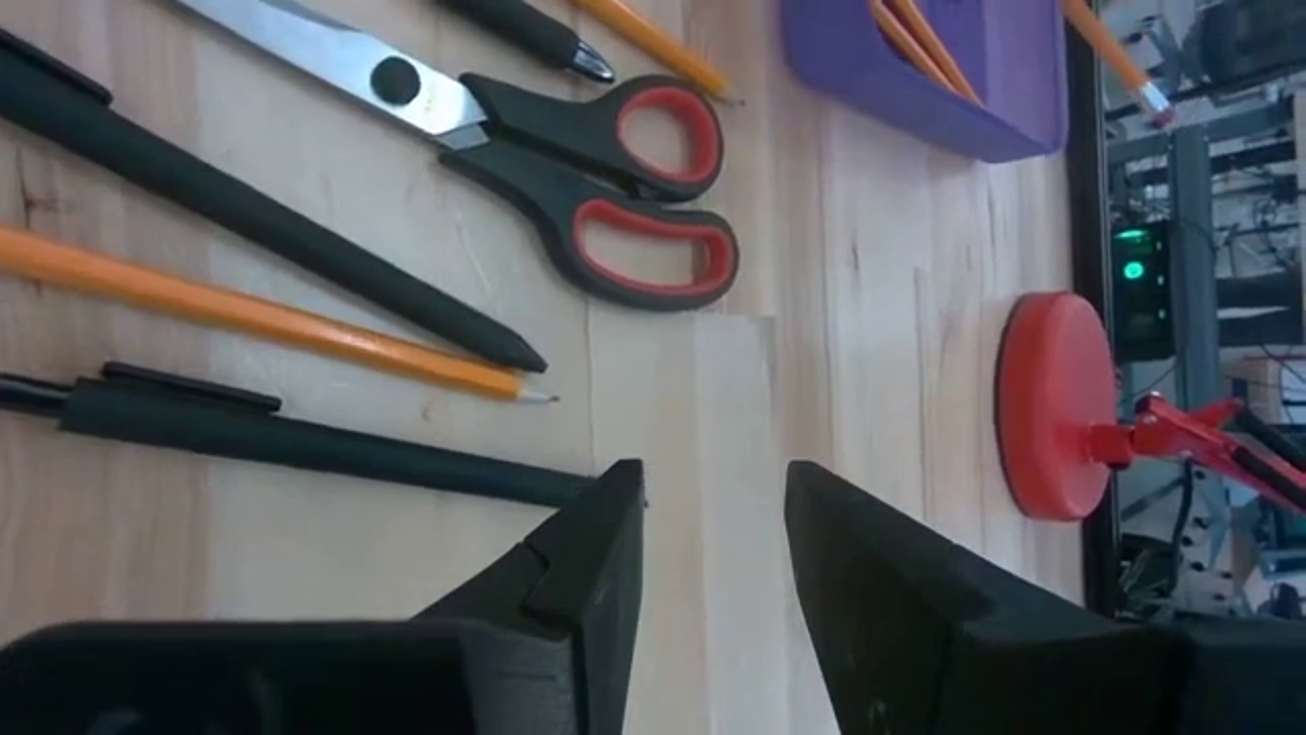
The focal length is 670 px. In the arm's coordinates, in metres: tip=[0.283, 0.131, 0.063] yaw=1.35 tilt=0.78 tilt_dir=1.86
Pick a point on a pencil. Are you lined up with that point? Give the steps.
Pencil: pixel (74, 268)
Going straight down, the gripper lands at: (487, 443)
Offset right in the image ≈ -0.081 m
Offset up in the image ≈ 0.037 m
Image right, in the arm's axes = (cos(yaw), sin(yaw)) = (cos(1.35), sin(1.35)) = (0.219, 0.976)
Image up, in the arm's axes = (-sin(yaw), cos(yaw)) = (-0.976, 0.219)
Move = offset right × image right + offset up × image up = -0.081 × (0.219, 0.976) + 0.037 × (-0.976, 0.219) = (-0.054, -0.071) m
Target = tip + move = (0.283, 0.131) + (-0.054, -0.071) = (0.229, 0.060) m
Length of the move = √((-0.054)² + (-0.071)²) = 0.089 m
Lined up (within 0.02 m)? 0.089 ≥ 0.02, so no
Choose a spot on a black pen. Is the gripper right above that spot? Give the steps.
Black pen: pixel (143, 407)
Going straight down, the gripper lands at: (487, 443)
Offset right in the image ≈ -0.072 m
Offset up in the image ≈ 0.013 m
Image right, in the arm's axes = (cos(yaw), sin(yaw)) = (cos(1.35), sin(1.35)) = (0.219, 0.976)
Image up, in the arm's axes = (-sin(yaw), cos(yaw)) = (-0.976, 0.219)
Move = offset right × image right + offset up × image up = -0.072 × (0.219, 0.976) + 0.013 × (-0.976, 0.219) = (-0.028, -0.067) m
Target = tip + move = (0.283, 0.131) + (-0.028, -0.067) = (0.255, 0.064) m
Length of the move = √((-0.028)² + (-0.067)²) = 0.073 m
Lined up (within 0.02 m)? 0.073 ≥ 0.02, so no
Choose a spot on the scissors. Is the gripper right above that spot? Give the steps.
Scissors: pixel (523, 141)
Going straight down, the gripper lands at: (487, 443)
Offset right in the image ≈ 0.009 m
Offset up in the image ≈ 0.080 m
Image right, in the arm's axes = (cos(yaw), sin(yaw)) = (cos(1.35), sin(1.35)) = (0.219, 0.976)
Image up, in the arm's axes = (-sin(yaw), cos(yaw)) = (-0.976, 0.219)
Move = offset right × image right + offset up × image up = 0.009 × (0.219, 0.976) + 0.080 × (-0.976, 0.219) = (-0.076, 0.026) m
Target = tip + move = (0.283, 0.131) + (-0.076, 0.026) = (0.207, 0.157) m
Length of the move = √((-0.076)² + 0.026²) = 0.080 m
Lined up (within 0.02 m)? 0.080 ≥ 0.02, so no
